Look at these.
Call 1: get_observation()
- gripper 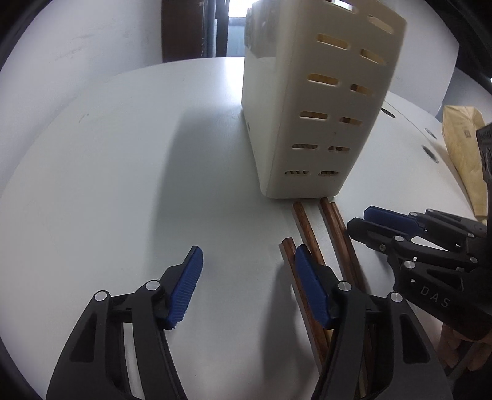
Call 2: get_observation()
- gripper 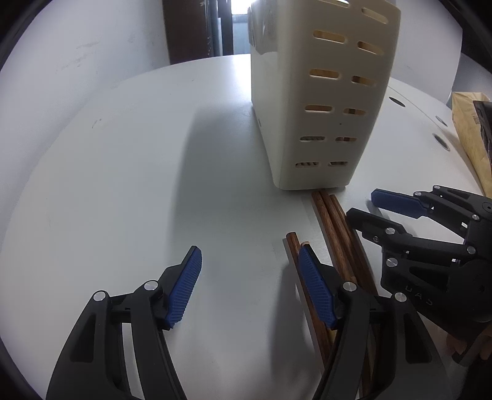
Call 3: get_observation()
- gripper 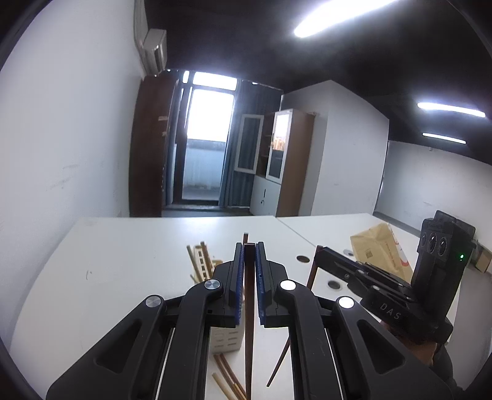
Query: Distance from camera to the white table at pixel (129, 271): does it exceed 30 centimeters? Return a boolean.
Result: true
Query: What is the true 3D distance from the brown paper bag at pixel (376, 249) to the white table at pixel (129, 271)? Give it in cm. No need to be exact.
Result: Just about 83 centimeters.
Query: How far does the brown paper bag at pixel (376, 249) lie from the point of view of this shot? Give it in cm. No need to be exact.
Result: About 54 centimeters from the camera.
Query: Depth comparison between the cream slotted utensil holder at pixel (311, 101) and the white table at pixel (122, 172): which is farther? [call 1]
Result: I'd go with the white table.
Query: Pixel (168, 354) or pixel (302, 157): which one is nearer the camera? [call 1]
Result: That would be pixel (168, 354).
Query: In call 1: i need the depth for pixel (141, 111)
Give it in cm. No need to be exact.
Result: 26 centimeters, roughly.
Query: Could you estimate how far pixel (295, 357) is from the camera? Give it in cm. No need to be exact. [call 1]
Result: It's 9 centimeters away.
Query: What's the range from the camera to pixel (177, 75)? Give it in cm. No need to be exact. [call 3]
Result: Maybe 245 centimeters.
